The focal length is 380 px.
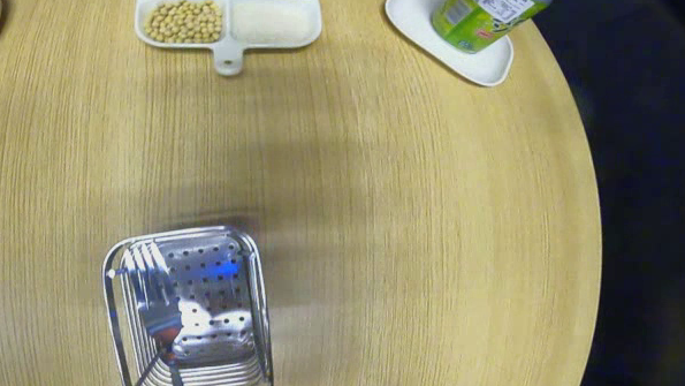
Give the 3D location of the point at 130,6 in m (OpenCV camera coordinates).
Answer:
(-0.165, -0.210, 0.270)

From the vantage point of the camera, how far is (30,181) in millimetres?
218

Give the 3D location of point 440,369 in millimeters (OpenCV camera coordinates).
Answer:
(95, 159, 283)

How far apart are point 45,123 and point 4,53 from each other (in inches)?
4.78

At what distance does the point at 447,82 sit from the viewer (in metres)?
0.33

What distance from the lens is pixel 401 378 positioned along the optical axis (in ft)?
0.89

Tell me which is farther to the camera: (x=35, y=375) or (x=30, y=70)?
(x=30, y=70)

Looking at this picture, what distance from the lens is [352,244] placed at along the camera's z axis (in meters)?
0.28

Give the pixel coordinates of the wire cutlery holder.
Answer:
(246,379)

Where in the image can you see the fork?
(168, 345)

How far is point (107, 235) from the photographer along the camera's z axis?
0.23 metres

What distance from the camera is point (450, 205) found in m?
0.31

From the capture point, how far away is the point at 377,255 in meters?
0.28

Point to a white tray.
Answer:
(425, 10)

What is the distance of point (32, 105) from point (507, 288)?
44.6cm

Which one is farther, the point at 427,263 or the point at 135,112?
the point at 427,263

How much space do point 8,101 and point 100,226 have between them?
0.17 meters

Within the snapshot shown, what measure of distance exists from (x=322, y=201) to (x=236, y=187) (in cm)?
6.3

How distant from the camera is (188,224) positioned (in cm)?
24.7
